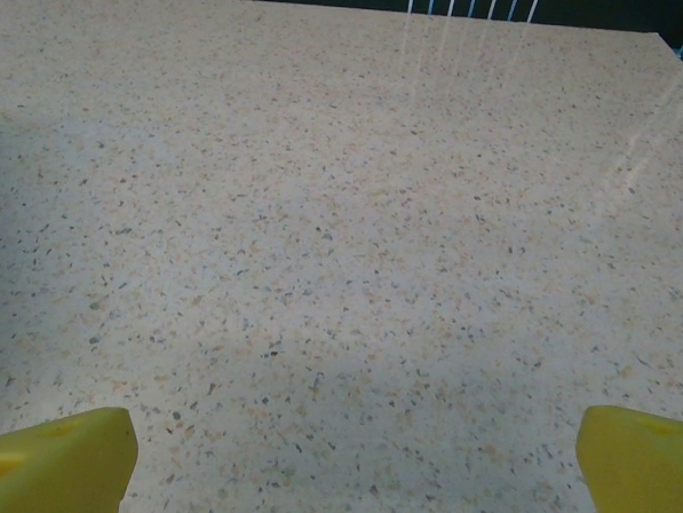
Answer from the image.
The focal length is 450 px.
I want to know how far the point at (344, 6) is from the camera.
41.0 centimetres.
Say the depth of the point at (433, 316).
20.3 centimetres.
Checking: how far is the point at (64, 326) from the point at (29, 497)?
14.1 centimetres.
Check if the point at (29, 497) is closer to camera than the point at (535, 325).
Yes.
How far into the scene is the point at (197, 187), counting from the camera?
24.7 centimetres.
